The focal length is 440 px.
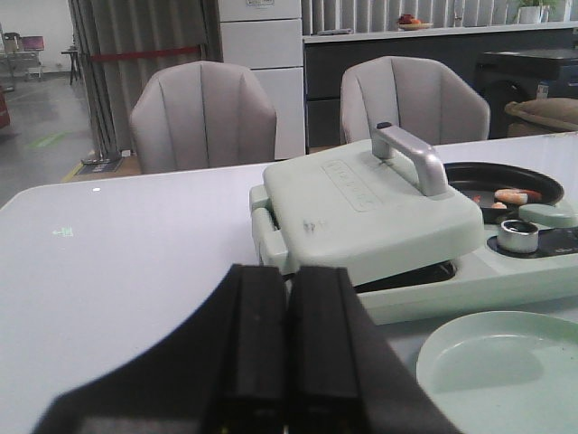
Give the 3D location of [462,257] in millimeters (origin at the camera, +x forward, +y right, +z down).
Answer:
(413, 161, 56)

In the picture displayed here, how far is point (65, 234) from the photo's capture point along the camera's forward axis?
65.2 centimetres

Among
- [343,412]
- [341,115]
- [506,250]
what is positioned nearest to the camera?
[343,412]

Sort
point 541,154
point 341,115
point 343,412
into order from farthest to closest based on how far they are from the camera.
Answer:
point 341,115
point 541,154
point 343,412

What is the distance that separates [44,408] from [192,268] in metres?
0.221

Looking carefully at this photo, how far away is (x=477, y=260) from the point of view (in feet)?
1.336

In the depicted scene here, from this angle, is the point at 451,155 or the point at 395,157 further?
the point at 451,155

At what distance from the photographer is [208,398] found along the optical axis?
6.5cm

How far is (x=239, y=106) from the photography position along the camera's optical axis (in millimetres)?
1587

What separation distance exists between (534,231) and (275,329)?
15.45 inches

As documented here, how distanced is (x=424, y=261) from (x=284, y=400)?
31.5 cm

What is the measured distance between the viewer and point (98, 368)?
385 millimetres

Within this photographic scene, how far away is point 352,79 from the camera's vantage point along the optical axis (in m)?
1.396

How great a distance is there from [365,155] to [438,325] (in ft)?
0.678

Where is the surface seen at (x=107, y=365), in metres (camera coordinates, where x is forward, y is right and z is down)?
(0.387, -0.158, 0.146)

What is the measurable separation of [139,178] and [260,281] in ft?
2.732

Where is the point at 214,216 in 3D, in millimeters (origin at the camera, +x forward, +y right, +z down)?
(685, -116, 30)

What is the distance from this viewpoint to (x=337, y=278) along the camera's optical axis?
11.1 centimetres

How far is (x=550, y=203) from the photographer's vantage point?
1.581 ft

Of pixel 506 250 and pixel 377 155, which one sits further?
pixel 377 155

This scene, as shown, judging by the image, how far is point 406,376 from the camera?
7.7 cm

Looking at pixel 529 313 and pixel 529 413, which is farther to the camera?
pixel 529 313

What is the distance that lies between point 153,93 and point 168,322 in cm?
124.7
